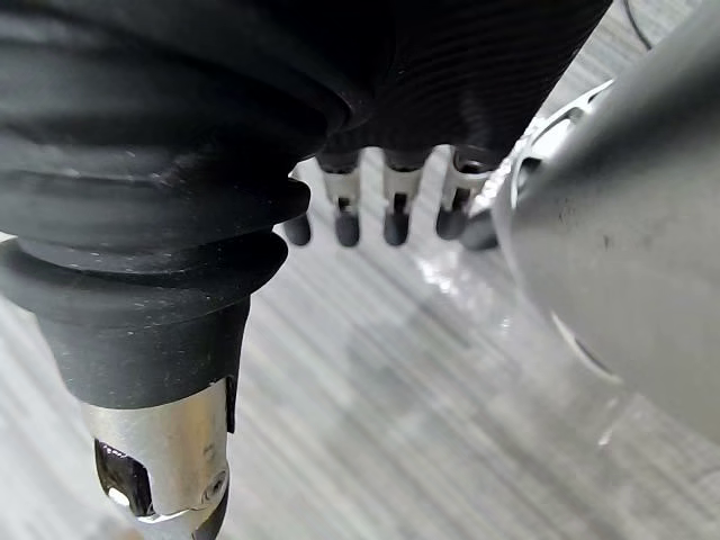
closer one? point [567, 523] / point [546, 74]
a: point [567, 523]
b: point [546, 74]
b
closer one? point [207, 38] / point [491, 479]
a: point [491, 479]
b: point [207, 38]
b
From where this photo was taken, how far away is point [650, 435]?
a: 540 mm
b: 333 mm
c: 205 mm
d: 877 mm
a
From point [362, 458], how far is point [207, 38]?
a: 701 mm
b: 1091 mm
a
